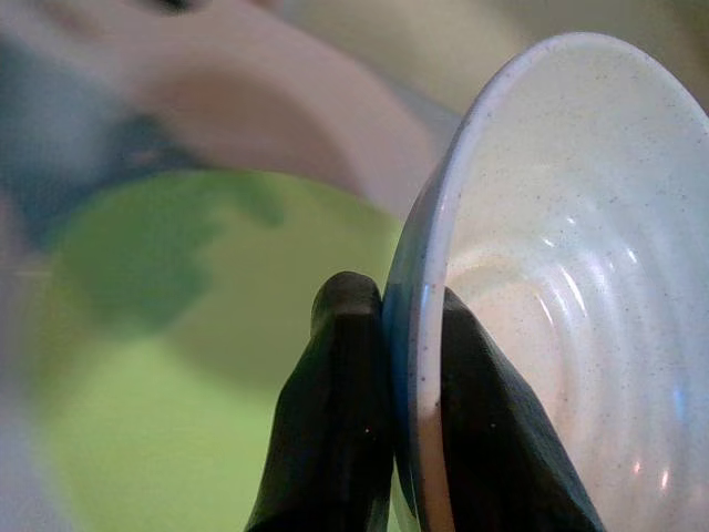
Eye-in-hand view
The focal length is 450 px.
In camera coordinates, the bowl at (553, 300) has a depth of sixteen centimetres.
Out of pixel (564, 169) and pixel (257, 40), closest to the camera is pixel (564, 169).
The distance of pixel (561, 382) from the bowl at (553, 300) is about three centimetres.
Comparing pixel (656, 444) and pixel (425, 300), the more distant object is pixel (656, 444).
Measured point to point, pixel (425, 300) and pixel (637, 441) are fourteen centimetres apart.
